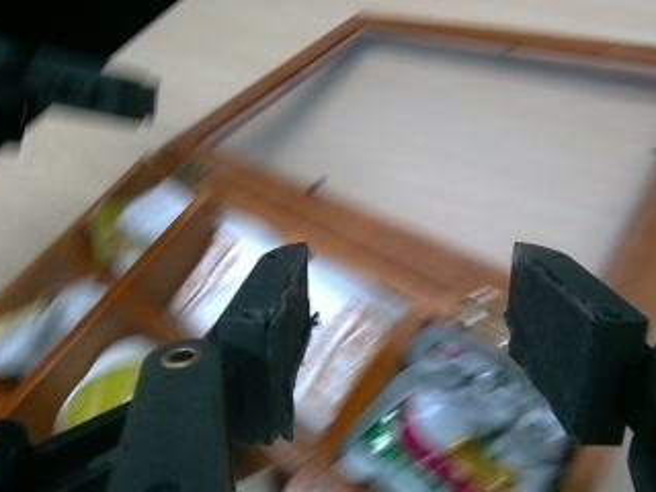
front-most of pixel (203, 191), pixel (638, 288):
Pixel (638, 288)
line length pixel (480, 275) to pixel (212, 208):
0.134 m
pixel (173, 48) distance from lens:
0.436 m
